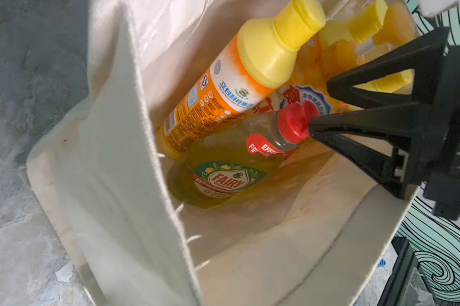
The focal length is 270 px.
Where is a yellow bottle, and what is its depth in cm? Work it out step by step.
Pixel: (252, 68)
Edge pixels: (217, 57), (265, 96)
Apparent size = sqrt((265 - 217)^2 + (96 - 57)^2) = 62 px
Physical size ≈ 5.2 cm
Depth = focal length * physical size / apparent size = 270 * 5.2 / 62 = 22.6 cm
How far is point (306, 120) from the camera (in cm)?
23.5
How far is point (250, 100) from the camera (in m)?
0.235
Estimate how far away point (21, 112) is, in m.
0.282
